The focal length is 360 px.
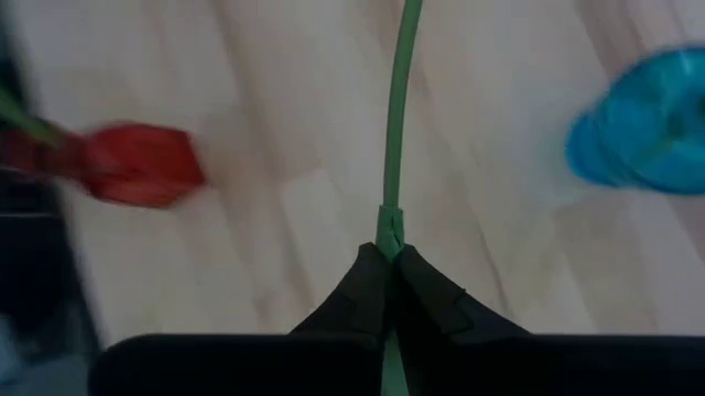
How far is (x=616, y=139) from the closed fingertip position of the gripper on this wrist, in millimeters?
134

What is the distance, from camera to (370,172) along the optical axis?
261 millimetres

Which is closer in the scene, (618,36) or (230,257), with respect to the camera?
(618,36)

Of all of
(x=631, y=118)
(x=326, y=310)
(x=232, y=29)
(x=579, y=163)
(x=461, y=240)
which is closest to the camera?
(x=326, y=310)

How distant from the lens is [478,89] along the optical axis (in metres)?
0.245

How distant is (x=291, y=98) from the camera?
0.892ft

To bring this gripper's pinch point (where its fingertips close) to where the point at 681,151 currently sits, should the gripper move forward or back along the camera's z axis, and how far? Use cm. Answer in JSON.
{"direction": "forward", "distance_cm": 4.2}

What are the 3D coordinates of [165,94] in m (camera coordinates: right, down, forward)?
(-0.157, -0.087, 0.293)

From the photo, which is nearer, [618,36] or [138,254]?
[618,36]

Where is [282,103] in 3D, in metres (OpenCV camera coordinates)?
(-0.056, -0.073, 0.273)

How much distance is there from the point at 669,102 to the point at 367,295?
6.52 inches

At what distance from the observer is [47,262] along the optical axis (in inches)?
12.46

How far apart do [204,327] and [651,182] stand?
12.16 inches

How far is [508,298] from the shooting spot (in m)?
0.243

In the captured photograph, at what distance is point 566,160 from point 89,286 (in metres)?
0.394

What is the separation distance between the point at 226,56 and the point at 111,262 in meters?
0.201

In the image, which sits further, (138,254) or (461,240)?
(138,254)

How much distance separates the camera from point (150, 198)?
0.867 feet

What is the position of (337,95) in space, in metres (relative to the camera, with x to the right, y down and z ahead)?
(-0.014, -0.077, 0.265)

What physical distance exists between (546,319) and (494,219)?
0.246ft

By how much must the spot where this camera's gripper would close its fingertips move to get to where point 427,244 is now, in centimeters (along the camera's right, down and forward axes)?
(4.0, 1.3, 14.4)

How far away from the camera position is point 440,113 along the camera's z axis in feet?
0.822

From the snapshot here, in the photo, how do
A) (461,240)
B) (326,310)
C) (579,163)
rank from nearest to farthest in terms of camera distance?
(326,310)
(579,163)
(461,240)

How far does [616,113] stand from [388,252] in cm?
14.5

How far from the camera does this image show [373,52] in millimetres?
259

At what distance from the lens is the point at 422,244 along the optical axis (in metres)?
0.254

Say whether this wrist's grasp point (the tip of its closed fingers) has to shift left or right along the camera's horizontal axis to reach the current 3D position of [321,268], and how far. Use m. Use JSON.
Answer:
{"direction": "left", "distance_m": 0.037}
